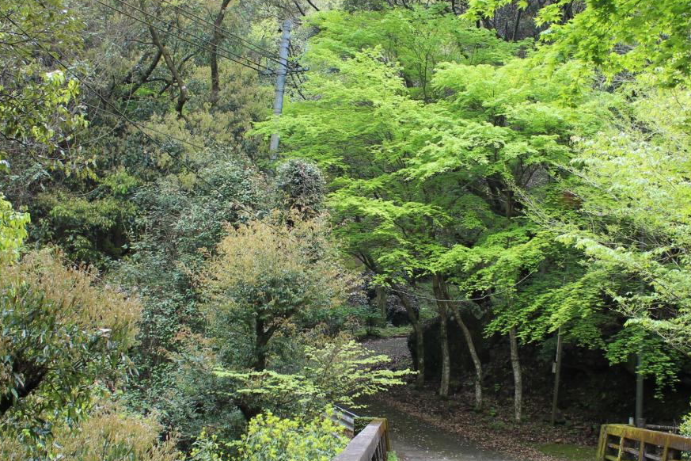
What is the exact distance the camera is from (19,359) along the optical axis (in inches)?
265

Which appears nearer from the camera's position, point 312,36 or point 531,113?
point 531,113

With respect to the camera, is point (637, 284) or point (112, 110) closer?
point (637, 284)

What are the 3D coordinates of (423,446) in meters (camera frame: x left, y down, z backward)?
(-2.25, 6.20, -22.31)

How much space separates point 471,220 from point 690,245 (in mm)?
8266

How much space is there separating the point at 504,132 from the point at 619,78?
12.8ft

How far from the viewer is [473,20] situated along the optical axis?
5.78m

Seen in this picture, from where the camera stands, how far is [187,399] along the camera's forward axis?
51.4 ft

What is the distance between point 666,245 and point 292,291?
293 inches

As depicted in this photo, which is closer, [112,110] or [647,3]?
[647,3]

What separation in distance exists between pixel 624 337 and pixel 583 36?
1720cm

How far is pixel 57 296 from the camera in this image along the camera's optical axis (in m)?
7.08

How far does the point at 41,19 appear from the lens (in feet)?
22.3

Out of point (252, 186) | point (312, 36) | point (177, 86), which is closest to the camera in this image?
point (252, 186)

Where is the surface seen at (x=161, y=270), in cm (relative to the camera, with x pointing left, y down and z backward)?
(476, 106, -2109)

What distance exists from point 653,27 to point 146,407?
13.3 meters

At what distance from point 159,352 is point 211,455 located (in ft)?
21.5

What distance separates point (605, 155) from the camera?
1501 cm

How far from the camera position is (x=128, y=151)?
24.2 m

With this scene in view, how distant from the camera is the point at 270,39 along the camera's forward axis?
98.4ft

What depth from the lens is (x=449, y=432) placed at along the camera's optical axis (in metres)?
24.2

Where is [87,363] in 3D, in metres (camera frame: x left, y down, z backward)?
(2.22, 1.16, -7.02)

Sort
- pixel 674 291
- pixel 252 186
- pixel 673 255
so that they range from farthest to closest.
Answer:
pixel 252 186 → pixel 673 255 → pixel 674 291
